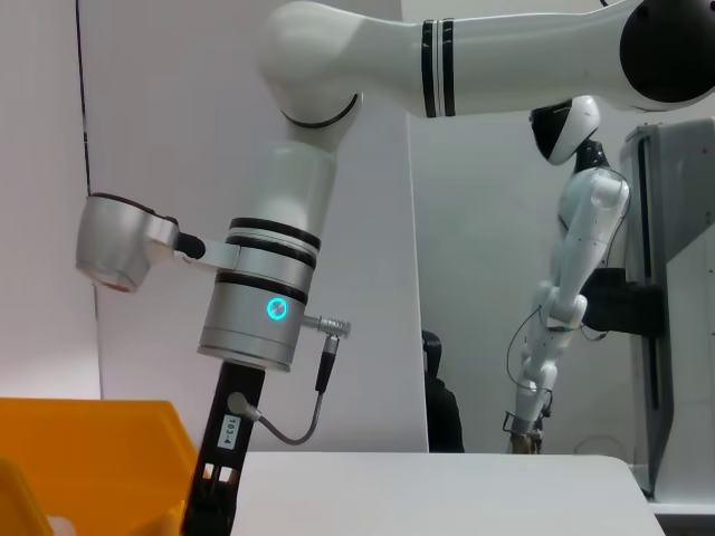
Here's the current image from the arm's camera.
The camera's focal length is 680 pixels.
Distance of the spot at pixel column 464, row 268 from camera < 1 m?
nope
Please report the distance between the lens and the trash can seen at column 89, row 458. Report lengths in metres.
Roughly 0.51 m.
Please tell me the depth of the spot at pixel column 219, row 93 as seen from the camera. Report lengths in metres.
0.82 m.
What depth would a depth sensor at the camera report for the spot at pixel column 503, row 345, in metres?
It's about 2.58 m away.
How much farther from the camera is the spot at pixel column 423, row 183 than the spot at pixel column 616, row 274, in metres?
About 0.61 m.
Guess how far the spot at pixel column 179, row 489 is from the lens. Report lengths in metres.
Looks like 0.48 m.
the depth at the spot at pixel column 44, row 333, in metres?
0.75 m or so.
